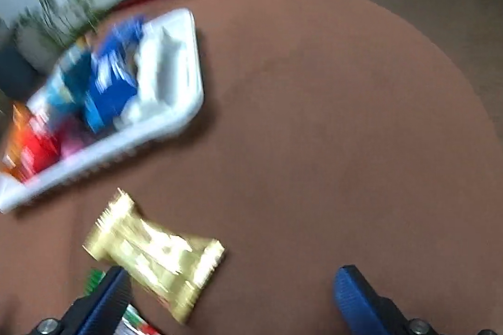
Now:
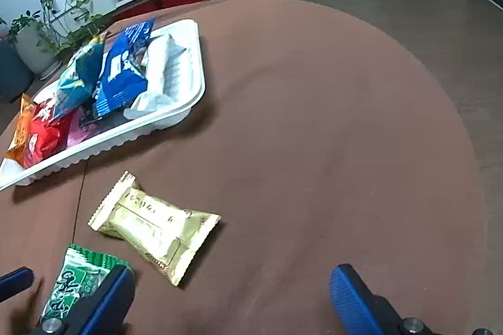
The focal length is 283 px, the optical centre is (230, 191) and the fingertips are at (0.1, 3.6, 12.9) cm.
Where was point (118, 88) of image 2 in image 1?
[108, 96]
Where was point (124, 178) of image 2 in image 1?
[118, 199]
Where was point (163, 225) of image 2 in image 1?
[160, 257]
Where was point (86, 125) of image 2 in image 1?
[81, 136]
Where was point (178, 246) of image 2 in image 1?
[179, 280]
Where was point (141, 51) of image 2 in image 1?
[133, 53]
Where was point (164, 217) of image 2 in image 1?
[161, 247]
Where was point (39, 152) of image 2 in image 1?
[34, 166]
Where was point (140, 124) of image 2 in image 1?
[134, 136]
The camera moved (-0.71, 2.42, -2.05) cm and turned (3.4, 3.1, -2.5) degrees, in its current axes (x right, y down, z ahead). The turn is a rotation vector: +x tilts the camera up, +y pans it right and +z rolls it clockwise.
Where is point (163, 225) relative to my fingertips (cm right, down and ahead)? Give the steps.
Same point in image 1: (160, 257)
Lens distortion: small
Without the rotation = (160, 257) rotated by (-3.4, -3.1, 2.5) degrees = (139, 273)
Parallax in y = 273 − 225 = 48 px
Pixels from centre = 273 − 191 = 82 px
Depth = (focal length × move down − pixels from centre × move ahead) ÷ parallax = (283 × 2.42 − 82 × (-2.05)) ÷ 48 = (684.86 − (-168.1)) ÷ 48 = 852.96 ÷ 48 = 17.8 cm
Right of the camera = (x − centre x) × depth ÷ focal length = (163 − 230) × 17.8 ÷ 283 = -4.2 cm
Down from the camera = (y − centre y) × depth ÷ focal length = (225 − 191) × 17.8 ÷ 283 = 2.1 cm
From the fingertips = (right, down, depth) − fingertips = (-4.2, 2.1, 17.8) − (0.1, 3.6, 12.9) = (-4.3, -1.5, 4.9) cm
If I closed now, would that point be between the fingertips? no
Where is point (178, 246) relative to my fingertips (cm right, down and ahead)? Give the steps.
Same point in image 1: (179, 280)
Lens distortion: small
Without the rotation = (179, 280) rotated by (-3.4, -3.1, 2.5) degrees = (157, 297)
Parallax in y = 297 − 246 = 51 px
Pixels from centre = 297 − 191 = 106 px
Depth = (focal length × move down − pixels from centre × move ahead) ÷ parallax = (283 × 2.42 − 106 × (-2.05)) ÷ 51 = (684.86 − (-217.3)) ÷ 51 = 902.16 ÷ 51 = 17.7 cm
Right of the camera ≈ -3.4 cm
Down from the camera ≈ 3.6 cm
From the fingertips = (right, down, depth) − fingertips = (-3.4, 3.6, 17.7) − (0.1, 3.6, 12.9) = (-3.5, 0.0, 4.8) cm
If I closed now, would that point be between the fingertips? no
